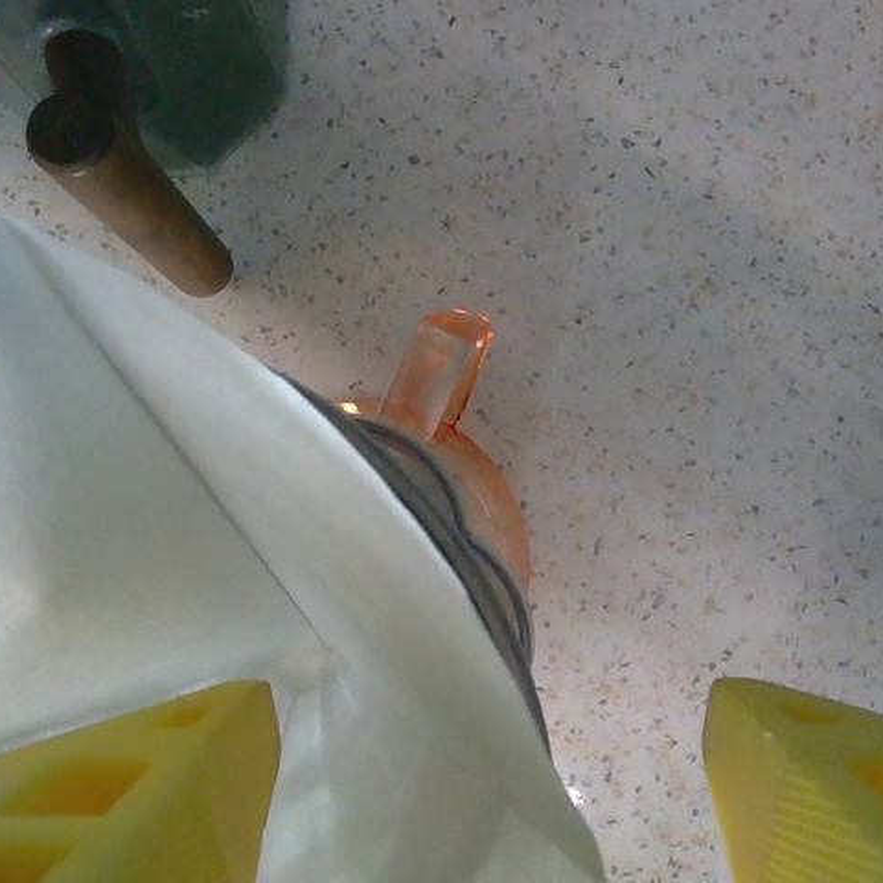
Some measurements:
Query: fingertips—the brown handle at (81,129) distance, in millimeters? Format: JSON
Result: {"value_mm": 143}
